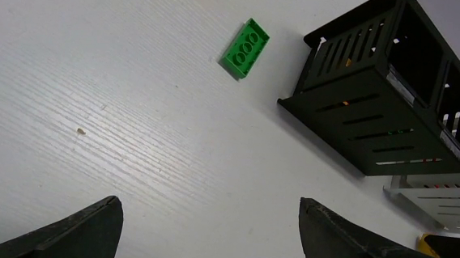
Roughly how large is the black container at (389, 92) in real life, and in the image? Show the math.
Actual span ~ 22.1 cm
Edge pixels: (327, 23), (435, 174)
Span in pixels = sqrt((435 - 327)**2 + (174 - 23)**2) = 186 px
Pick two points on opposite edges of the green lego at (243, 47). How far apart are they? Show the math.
Actual span ~ 3.6 cm
Edge pixels: (232, 40), (257, 58)
Span in pixels = sqrt((257 - 232)**2 + (58 - 40)**2) = 31 px
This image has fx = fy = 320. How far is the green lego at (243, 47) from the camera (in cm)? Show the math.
Depth = focal length * actual span / span in pixels = 320 * 3.6 / 31 = 37.2 cm
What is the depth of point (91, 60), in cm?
27.7
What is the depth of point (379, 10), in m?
0.32
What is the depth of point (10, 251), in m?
0.08
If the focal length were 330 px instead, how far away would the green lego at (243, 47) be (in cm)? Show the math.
Depth = focal length * actual span / span in pixels = 330 * 3.6 / 31 = 38.3 cm
